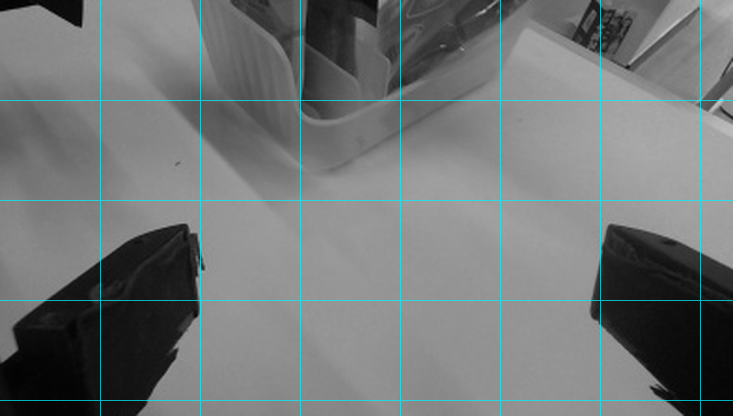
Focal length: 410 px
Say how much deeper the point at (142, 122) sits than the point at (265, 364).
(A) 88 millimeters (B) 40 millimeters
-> A
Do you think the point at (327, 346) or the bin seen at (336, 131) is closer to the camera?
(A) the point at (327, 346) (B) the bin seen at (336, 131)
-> A
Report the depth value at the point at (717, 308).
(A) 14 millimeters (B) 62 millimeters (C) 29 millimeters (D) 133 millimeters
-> B
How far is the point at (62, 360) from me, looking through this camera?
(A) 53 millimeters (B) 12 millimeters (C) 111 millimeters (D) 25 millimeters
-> A
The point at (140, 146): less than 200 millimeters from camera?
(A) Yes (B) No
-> B
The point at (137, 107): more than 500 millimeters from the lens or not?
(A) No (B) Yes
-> A
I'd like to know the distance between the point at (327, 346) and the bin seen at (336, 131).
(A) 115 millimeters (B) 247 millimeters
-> A
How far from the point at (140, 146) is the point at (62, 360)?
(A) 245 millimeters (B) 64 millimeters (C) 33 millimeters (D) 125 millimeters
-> A
